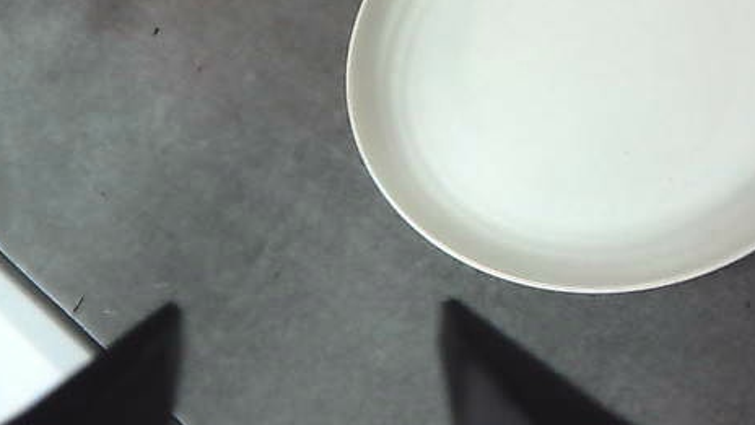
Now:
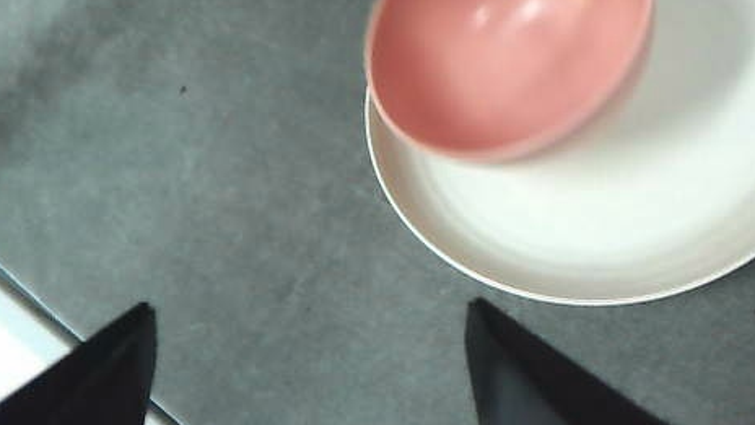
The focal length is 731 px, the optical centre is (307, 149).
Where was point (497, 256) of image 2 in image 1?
[477, 230]
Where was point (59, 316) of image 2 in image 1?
[21, 266]
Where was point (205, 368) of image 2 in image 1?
hidden
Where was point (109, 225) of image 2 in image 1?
[74, 173]
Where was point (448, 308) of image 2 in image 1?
[422, 282]
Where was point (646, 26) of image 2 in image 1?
moved
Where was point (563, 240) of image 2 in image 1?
[549, 217]
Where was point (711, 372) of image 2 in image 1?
[694, 365]
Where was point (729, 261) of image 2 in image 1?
[724, 252]
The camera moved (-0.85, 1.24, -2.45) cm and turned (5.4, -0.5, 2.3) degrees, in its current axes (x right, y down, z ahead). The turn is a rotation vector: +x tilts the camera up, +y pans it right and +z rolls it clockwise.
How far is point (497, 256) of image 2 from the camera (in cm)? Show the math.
In image 1: (477, 230)
Lens distortion: small
Without the rotation = (477, 230) rotated by (-5.4, 0.5, -2.3) degrees = (491, 294)
Disparity in y = 294 - 256 = 38 px
Pixels from centre = 294 - 149 = 145 px
Depth = (focal length * move down - pixels from centre * move ahead) / disparity = (731 * 1.24 - 145 * (-2.45)) / 38 = (906.44 - (-355.25)) / 38 = 1261.69 / 38 = 33.2 cm
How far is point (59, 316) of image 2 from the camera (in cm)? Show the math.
In image 1: (21, 266)
Lens distortion: small
Without the rotation = (21, 266) rotated by (-5.4, 0.5, -2.3) degrees = (29, 349)
Disparity in y = 349 - 316 = 33 px
Pixels from centre = 349 - 149 = 200 px
Depth = (focal length * move down - pixels from centre * move ahead) / disparity = (731 * 1.24 - 200 * (-2.45)) / 33 = (906.44 - (-490)) / 33 = 1396.44 / 33 = 42.3 cm
